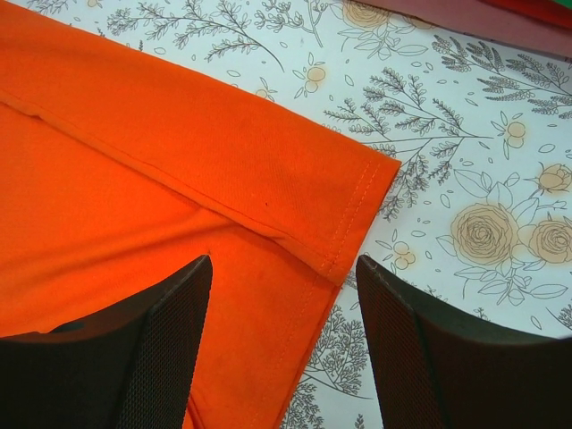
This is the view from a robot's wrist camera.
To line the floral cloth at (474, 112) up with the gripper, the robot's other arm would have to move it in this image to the left.
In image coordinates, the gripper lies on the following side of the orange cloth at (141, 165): right.
